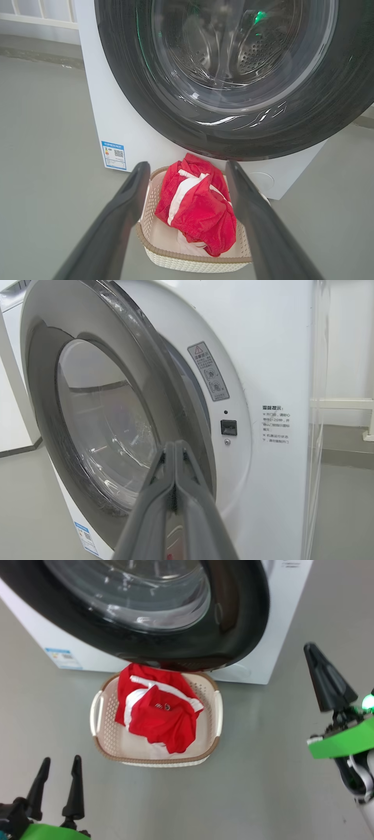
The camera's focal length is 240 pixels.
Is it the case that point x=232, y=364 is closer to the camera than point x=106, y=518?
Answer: yes
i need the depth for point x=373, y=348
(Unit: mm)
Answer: 937
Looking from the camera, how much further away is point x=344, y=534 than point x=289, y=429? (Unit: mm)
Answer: 417
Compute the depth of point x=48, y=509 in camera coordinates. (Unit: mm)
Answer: 942
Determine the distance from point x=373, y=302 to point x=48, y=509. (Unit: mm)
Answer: 1467
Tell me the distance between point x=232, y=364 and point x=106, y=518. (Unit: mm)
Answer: 389
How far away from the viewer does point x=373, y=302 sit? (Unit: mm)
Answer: 880
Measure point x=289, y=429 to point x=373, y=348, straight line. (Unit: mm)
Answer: 921
